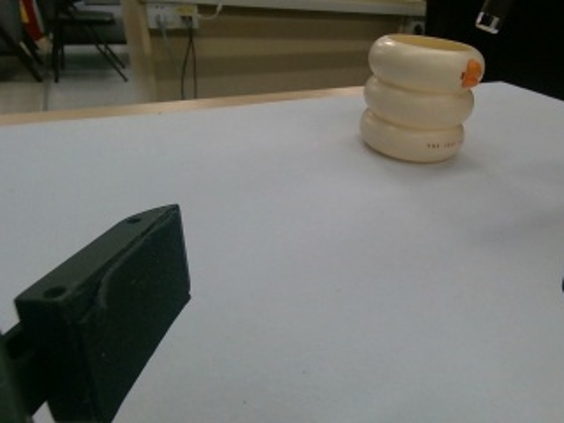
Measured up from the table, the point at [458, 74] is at 3 inches.
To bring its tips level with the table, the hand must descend 3 inches.
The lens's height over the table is 6 inches.
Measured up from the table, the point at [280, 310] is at 0 inches.
